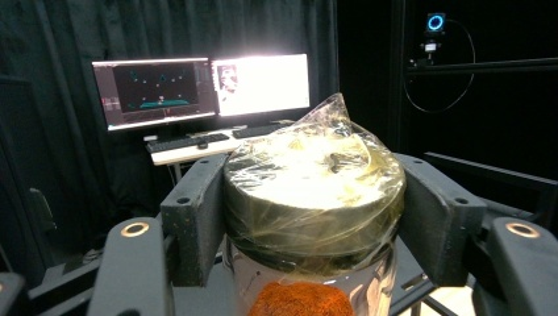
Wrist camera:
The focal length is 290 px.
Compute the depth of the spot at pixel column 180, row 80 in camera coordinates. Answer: The camera is 173 centimetres from the spot at pixel column 180, row 80.
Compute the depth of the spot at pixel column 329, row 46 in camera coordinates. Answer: The camera is 229 centimetres from the spot at pixel column 329, row 46.
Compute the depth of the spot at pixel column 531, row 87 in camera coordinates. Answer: The camera is 102 centimetres from the spot at pixel column 531, row 87.
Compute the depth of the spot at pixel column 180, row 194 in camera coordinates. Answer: The camera is 8 centimetres from the spot at pixel column 180, row 194.
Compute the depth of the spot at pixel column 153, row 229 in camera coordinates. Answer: The camera is 7 centimetres from the spot at pixel column 153, row 229.
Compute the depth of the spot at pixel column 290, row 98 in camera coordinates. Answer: The camera is 197 centimetres from the spot at pixel column 290, row 98.
